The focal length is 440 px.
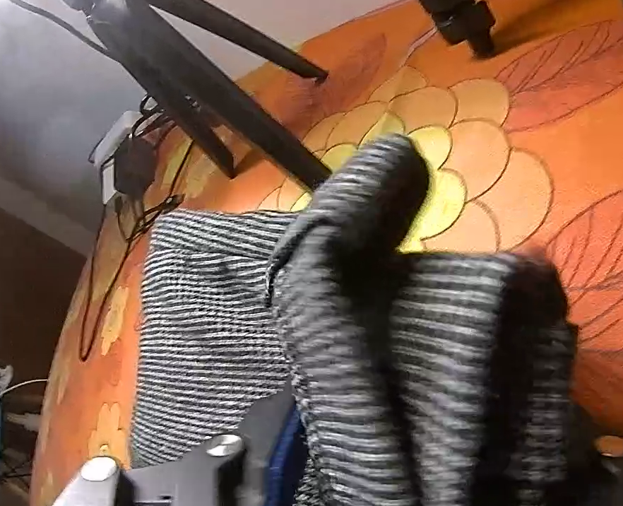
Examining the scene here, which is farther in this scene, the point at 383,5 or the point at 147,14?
the point at 383,5

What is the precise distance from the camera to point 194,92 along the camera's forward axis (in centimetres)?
19.5

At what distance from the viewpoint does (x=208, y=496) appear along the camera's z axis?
0.227 ft

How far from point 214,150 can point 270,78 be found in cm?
11.1

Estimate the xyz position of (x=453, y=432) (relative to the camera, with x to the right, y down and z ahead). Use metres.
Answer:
(0.024, 0.032, 0.070)

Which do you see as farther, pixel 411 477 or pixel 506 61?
pixel 506 61

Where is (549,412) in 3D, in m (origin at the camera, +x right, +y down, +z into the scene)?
(0.041, 0.029, 0.066)

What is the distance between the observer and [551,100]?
0.491 ft

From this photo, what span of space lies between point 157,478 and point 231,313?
0.213 feet

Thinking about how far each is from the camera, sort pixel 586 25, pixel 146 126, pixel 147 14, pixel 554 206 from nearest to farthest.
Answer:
1. pixel 554 206
2. pixel 586 25
3. pixel 147 14
4. pixel 146 126

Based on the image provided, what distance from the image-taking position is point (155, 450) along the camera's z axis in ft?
0.50

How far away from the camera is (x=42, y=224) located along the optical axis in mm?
1619

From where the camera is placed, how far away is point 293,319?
0.281ft

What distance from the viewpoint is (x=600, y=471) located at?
0.205 ft

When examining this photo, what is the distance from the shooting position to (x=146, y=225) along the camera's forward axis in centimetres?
42.4

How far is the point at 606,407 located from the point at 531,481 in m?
0.05

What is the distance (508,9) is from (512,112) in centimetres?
8.3
